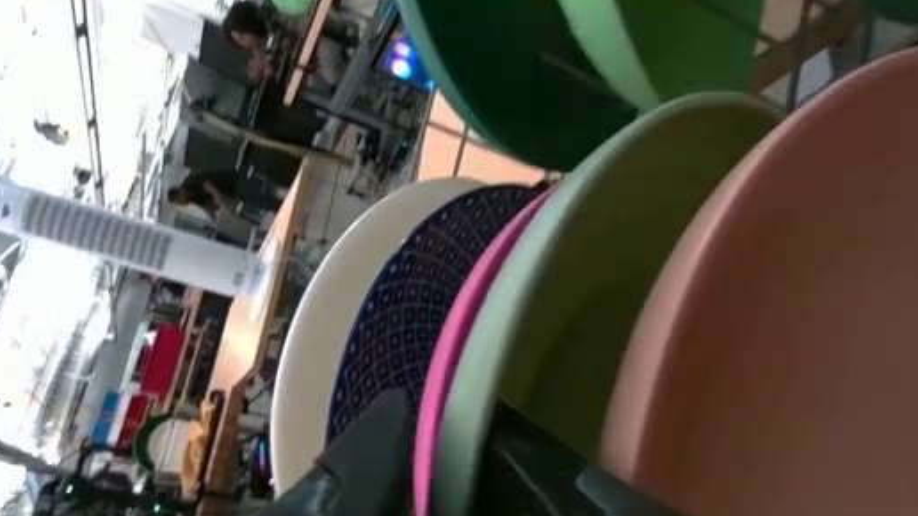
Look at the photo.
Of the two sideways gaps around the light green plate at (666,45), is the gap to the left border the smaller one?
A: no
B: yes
A: no
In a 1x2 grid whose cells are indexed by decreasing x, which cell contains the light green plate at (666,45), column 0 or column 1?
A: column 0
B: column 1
A: column 0
